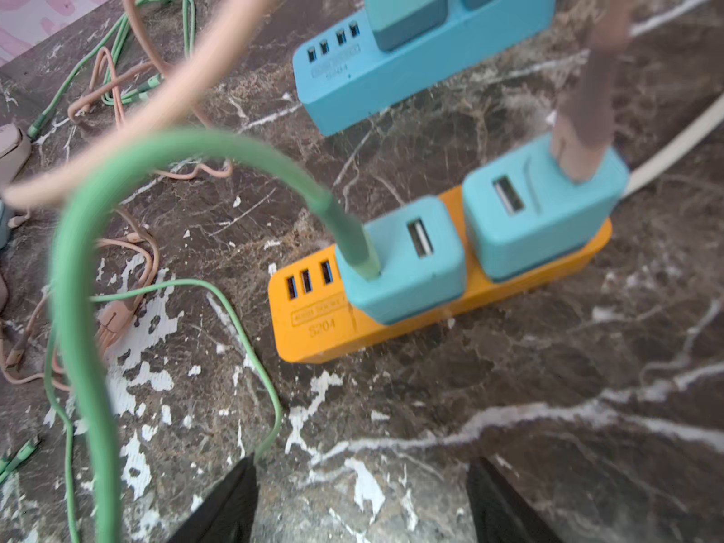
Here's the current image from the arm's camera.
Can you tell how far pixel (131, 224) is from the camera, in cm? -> 27.5
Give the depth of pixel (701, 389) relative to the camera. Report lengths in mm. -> 123
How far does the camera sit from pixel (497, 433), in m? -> 0.142
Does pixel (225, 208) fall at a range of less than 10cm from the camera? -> no
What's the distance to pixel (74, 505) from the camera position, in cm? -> 22.1
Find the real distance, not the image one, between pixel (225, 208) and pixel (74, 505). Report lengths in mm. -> 232
